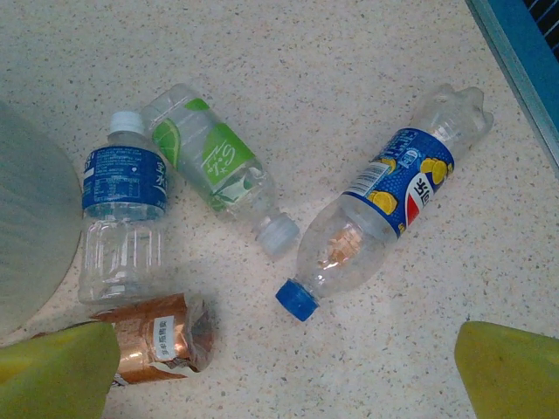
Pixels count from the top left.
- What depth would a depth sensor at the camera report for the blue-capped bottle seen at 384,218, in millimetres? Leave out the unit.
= 248
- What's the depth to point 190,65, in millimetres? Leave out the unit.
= 354
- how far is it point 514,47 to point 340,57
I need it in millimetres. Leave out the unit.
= 208
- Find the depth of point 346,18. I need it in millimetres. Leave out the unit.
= 364
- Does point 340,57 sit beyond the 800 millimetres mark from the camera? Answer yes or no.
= No
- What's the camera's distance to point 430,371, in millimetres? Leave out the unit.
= 273
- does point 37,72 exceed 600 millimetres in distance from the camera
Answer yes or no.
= No
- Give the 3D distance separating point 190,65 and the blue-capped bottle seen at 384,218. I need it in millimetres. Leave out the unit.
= 254
